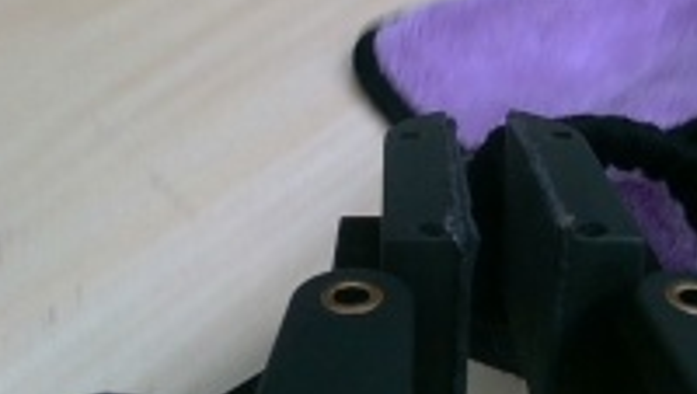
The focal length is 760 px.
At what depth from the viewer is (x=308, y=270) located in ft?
0.673

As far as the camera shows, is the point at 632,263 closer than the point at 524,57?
Yes

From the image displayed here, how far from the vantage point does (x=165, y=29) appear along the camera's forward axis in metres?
0.250

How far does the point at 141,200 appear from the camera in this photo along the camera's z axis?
214 millimetres

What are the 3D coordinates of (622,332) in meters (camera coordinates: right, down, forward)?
(0.027, 0.013, 0.074)

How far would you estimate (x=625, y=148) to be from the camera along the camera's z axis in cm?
14.0

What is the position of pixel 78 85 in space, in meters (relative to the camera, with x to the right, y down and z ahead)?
(-0.082, -0.034, 0.235)

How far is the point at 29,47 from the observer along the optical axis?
0.242m

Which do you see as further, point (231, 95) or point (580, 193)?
point (231, 95)

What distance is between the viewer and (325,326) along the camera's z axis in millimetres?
70

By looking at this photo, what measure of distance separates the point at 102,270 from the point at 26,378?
30 millimetres

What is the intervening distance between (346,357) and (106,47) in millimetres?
204

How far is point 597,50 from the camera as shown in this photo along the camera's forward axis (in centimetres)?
25.0

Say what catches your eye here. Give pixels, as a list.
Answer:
- black hem (486, 155)

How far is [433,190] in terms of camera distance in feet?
0.293

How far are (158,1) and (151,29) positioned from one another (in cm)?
1.4

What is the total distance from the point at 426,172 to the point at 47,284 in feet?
0.455

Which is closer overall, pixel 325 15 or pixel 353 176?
pixel 353 176
